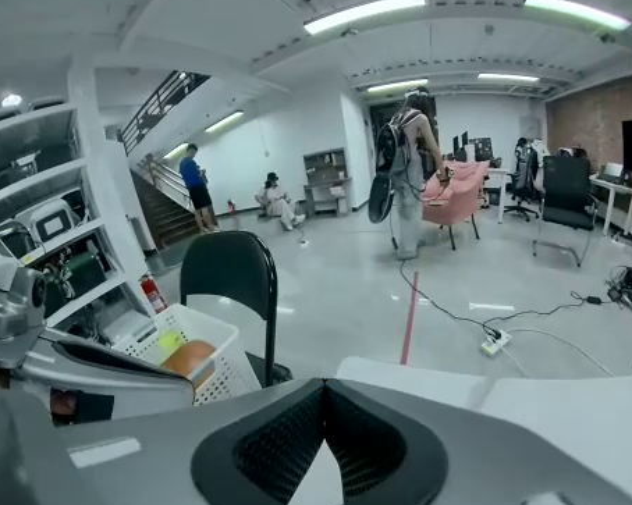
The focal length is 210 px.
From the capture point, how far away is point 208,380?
0.33m

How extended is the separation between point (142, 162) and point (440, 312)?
7029 mm

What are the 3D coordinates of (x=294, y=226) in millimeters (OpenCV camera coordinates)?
(-391, -480, 3809)

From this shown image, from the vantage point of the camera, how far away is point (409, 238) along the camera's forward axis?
180.9 cm

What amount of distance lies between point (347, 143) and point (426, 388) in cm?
416.6

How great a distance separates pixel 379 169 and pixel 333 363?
1460 millimetres

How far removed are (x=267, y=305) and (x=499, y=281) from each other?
171.0 centimetres

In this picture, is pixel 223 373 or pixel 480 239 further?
pixel 480 239

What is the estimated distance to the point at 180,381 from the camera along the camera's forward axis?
0.346 feet

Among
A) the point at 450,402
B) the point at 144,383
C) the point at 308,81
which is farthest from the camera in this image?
the point at 308,81

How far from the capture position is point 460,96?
3900mm

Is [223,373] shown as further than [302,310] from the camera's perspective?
No

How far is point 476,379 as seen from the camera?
350 millimetres

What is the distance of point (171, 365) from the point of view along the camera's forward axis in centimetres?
44.3

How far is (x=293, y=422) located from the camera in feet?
0.24

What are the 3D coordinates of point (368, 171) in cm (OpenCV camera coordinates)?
(125.3, -198.9, 494.2)

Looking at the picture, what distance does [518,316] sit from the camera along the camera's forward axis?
0.92m
